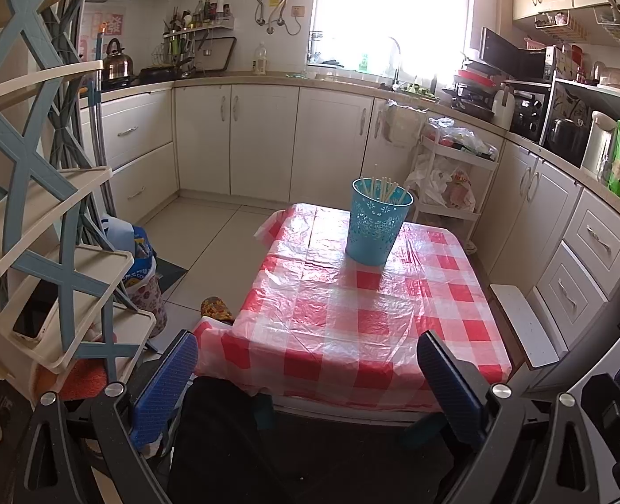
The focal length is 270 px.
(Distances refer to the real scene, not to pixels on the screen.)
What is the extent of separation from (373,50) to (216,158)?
1288mm

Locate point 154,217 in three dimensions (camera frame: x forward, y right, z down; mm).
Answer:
(1447, -939, -212)

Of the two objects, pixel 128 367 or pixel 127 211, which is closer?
pixel 128 367

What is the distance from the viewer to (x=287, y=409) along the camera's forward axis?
2.274 feet

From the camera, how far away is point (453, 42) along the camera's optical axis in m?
1.290

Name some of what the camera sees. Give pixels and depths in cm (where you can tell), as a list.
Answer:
- slipper (217, 309): 86.3 cm
- chopsticks (385, 188): 59.9 cm
- tall rack (36, 240)
- table (352, 322): 45.5 cm
- blue cup (377, 223): 52.9 cm

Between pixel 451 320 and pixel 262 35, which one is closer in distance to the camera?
pixel 451 320

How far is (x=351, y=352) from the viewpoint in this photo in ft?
1.311

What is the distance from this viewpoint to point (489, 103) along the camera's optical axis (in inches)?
47.45

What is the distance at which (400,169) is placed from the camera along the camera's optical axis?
4.410ft

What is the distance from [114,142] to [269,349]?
1.195 m

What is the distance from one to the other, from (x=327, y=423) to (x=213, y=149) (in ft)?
4.841

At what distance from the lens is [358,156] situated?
135.7 centimetres

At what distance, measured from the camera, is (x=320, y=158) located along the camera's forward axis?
55.15 inches

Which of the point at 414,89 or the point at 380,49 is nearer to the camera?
the point at 414,89

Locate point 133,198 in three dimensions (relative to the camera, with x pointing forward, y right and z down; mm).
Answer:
(1198, -923, -285)

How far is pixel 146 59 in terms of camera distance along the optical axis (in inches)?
54.14

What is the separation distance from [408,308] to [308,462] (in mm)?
494
